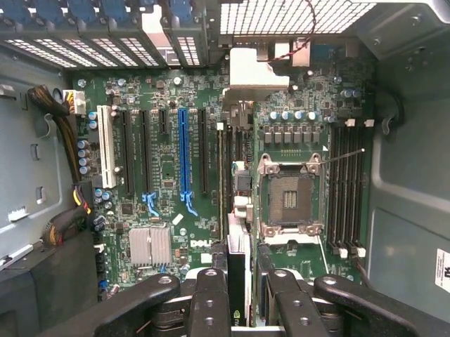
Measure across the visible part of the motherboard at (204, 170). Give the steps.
Real span ~ 31.6 cm
Edge pixels: (83, 176), (369, 162)
Span in the image = sqrt((369 - 83)**2 + (176 - 162)**2) = 286 px
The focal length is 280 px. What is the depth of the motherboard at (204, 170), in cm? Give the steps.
Depth = focal length * real span / span in the image = 280 * 31.6 / 286 = 30.9 cm
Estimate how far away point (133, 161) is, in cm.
29.9
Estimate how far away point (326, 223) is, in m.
0.316
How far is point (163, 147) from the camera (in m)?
0.299
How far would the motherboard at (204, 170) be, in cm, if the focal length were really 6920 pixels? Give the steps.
Depth = focal length * real span / span in the image = 6920 * 31.6 / 286 = 764.6 cm
